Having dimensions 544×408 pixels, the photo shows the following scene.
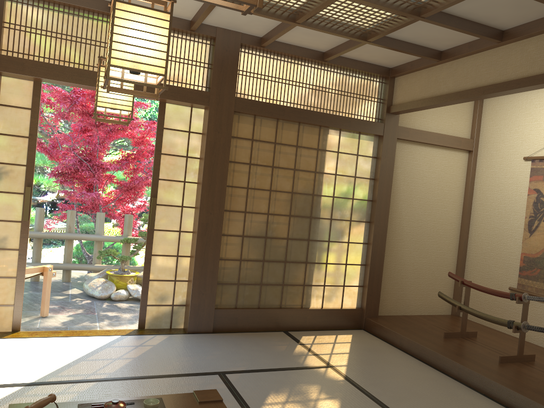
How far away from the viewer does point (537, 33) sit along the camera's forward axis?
368 cm

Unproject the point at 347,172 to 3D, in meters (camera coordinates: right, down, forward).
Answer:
(0.85, -0.36, 5.31)

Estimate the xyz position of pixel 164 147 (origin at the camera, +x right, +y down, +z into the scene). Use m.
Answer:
(-1.05, -0.55, 4.62)

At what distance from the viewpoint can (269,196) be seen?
4.96m

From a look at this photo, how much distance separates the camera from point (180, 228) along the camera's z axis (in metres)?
4.73

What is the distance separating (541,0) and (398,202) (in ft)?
9.19

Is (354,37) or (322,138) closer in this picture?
(354,37)

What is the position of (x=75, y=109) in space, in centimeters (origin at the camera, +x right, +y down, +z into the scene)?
(-268, -130, 644)

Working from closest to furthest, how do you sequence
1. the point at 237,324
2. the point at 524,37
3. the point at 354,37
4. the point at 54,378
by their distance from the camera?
the point at 54,378 → the point at 524,37 → the point at 354,37 → the point at 237,324

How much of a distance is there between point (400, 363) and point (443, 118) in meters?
3.02

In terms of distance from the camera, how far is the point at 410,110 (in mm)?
5096

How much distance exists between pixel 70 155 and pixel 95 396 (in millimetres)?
4851

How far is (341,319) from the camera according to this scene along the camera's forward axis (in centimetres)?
534

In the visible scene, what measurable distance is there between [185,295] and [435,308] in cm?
316

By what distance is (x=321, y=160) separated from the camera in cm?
518

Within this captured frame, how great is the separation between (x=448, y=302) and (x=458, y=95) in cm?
218

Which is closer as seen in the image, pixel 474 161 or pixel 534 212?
pixel 534 212

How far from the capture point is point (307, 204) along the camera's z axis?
16.9 ft

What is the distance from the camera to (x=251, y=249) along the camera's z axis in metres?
4.92

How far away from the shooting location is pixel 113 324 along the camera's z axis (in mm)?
4991

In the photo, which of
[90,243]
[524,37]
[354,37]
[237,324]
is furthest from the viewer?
[90,243]

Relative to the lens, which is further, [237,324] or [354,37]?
[237,324]

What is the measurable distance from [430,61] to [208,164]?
246cm
